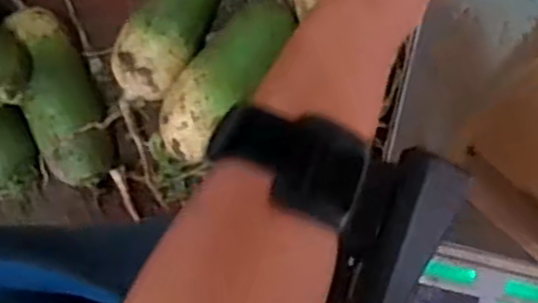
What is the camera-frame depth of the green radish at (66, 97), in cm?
66.4
